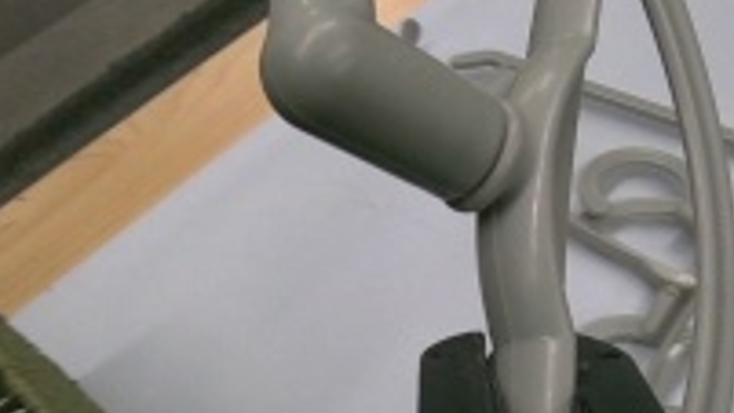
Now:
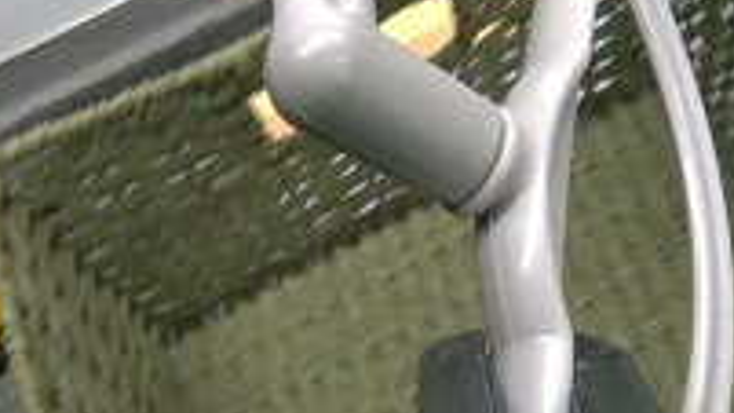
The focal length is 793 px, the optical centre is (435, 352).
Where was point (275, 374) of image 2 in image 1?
out of view
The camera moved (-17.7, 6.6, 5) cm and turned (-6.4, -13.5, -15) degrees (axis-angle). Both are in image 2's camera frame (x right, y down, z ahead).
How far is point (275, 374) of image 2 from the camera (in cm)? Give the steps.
Same point in image 1: out of view, so can't triangulate
Estimated depth: about 32.3 cm
